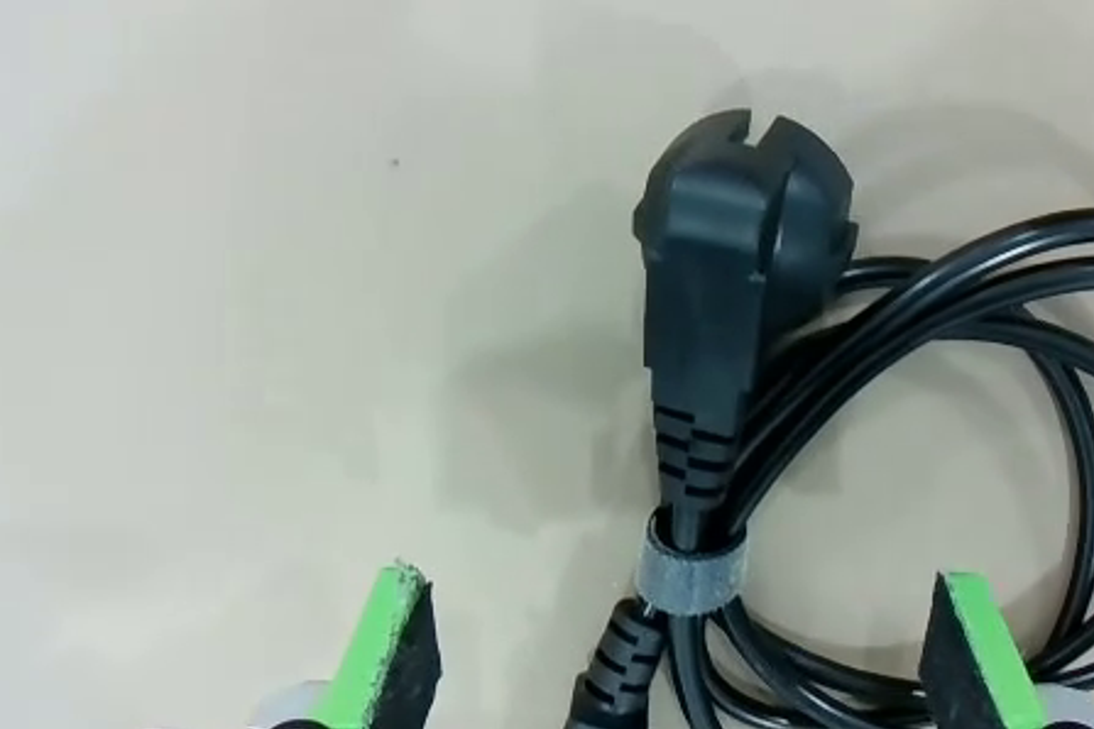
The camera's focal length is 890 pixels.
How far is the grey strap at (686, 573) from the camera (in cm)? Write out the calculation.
Physical size: about 1.9 cm
Edge pixels: (640, 562), (740, 586)
Size in pixels = sqrt((740 - 640)^2 + (586 - 562)^2) = 103 px
Distance = focal length * physical size / size in pixels = 890 * 1.9 / 103 = 16.4 cm
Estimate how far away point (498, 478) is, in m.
0.176
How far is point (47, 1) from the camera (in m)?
0.155
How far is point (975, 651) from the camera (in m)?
0.109
